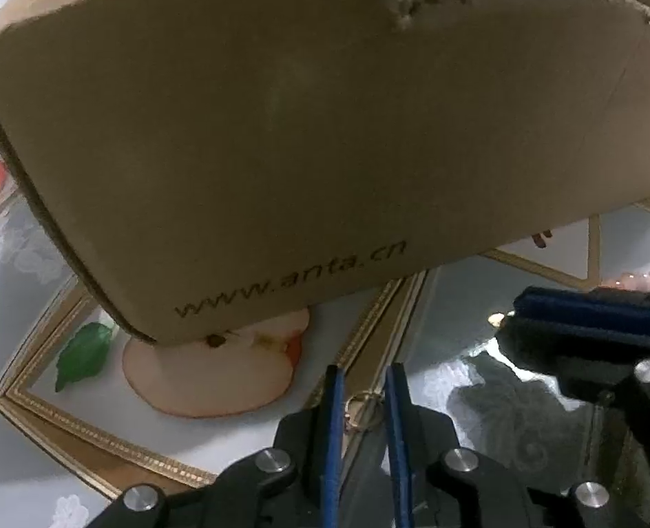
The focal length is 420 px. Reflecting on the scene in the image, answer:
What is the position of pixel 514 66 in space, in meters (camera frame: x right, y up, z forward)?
(0.045, 0.049, 0.087)

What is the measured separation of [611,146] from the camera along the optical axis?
0.130 meters

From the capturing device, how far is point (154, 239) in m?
0.098

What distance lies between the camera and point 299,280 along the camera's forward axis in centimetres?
13.5

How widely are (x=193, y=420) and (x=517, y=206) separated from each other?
0.445ft

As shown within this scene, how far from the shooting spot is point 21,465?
111 mm

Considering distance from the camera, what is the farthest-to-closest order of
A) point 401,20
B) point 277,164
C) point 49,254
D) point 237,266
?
point 49,254 → point 237,266 → point 277,164 → point 401,20

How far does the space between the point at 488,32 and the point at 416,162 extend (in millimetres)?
40

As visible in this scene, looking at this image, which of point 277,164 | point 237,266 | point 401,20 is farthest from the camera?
point 237,266

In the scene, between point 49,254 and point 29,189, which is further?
point 49,254

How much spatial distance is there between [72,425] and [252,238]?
95 millimetres

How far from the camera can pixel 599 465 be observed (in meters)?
0.111

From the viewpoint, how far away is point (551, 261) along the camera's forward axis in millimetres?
161

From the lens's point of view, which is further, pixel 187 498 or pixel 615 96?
pixel 615 96

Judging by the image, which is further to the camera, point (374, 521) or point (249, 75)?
point (374, 521)

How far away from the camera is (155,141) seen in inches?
3.02

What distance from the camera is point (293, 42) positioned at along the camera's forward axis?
6.9 cm

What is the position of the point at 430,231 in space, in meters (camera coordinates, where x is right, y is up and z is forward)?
(0.035, 0.011, 0.137)

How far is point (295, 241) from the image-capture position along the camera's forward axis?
0.118 m

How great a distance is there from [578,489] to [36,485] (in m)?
0.161

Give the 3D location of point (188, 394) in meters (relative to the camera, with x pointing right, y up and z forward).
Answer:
(-0.046, -0.043, 0.131)

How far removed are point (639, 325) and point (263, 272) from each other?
0.341 ft

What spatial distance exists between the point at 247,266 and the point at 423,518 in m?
0.081
